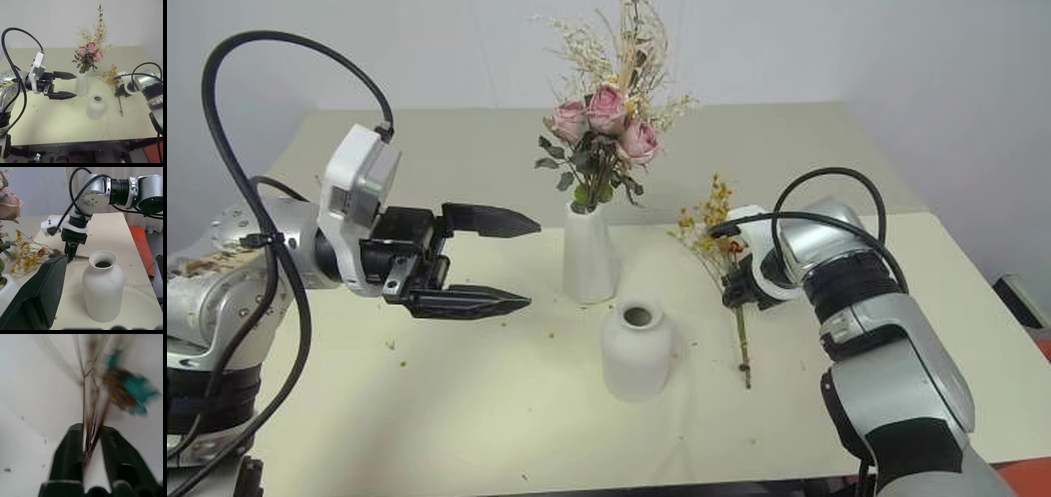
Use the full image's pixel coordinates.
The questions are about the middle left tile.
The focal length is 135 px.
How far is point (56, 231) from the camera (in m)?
0.334
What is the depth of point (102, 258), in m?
0.241
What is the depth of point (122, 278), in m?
0.236
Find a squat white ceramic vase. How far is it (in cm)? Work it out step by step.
Position in the image: (102, 290)
Edge pixels: (83, 286), (123, 286)
Size in pixels = 123 - 83 = 40 px
Physical size ~ 7.0 cm
Depth = focal length * physical size / size in pixels = 135 * 7.0 / 40 = 23.6 cm
